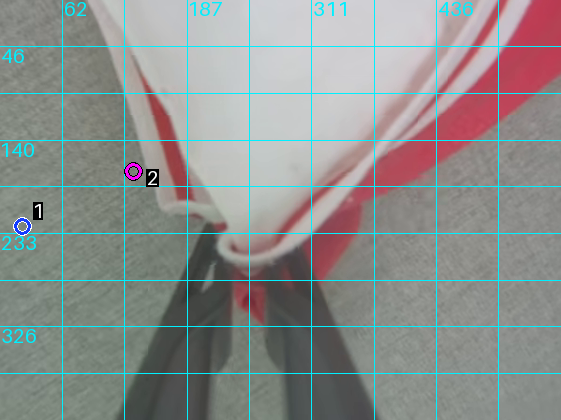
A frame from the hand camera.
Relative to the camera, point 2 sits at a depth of 0.125 metres.
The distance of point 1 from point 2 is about 0.034 metres.
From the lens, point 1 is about 0.123 metres away.
